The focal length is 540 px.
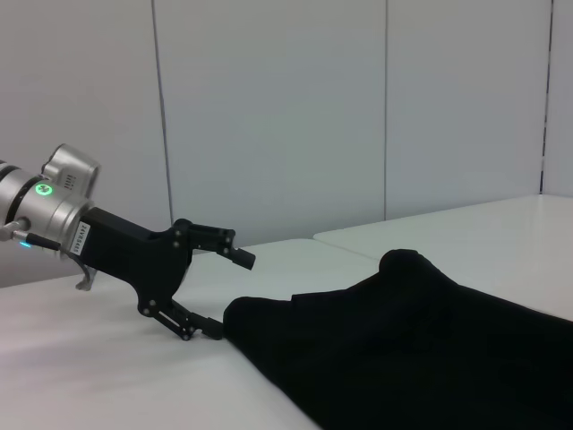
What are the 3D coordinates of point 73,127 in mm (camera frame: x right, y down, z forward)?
(-301, -122, 753)

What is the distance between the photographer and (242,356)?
0.46m

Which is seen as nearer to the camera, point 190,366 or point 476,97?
point 190,366

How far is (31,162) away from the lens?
0.74 m

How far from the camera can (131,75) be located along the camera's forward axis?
775 mm

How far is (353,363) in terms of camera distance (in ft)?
1.35

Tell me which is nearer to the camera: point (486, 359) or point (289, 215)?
point (486, 359)

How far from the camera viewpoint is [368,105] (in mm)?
961

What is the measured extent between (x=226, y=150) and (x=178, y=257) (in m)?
0.41

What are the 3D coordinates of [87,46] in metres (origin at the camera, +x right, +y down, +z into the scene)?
(-0.278, -0.231, 0.742)

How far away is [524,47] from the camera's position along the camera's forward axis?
1090 millimetres

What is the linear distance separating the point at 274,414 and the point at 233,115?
573 millimetres

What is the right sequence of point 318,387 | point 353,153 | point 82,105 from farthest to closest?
point 353,153, point 82,105, point 318,387

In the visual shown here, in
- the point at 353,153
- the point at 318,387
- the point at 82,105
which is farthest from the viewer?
the point at 353,153

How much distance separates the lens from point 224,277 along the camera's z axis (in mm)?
669

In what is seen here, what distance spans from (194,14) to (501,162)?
0.69 metres

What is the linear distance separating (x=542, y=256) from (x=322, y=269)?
28.0cm

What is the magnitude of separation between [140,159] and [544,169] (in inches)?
32.57

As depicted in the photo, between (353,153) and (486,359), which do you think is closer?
(486,359)

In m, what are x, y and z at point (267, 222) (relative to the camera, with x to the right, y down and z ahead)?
(-0.042, 0.011, 0.914)

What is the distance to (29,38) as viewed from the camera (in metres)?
0.71

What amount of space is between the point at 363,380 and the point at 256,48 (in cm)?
60.7

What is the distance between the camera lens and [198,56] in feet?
2.67
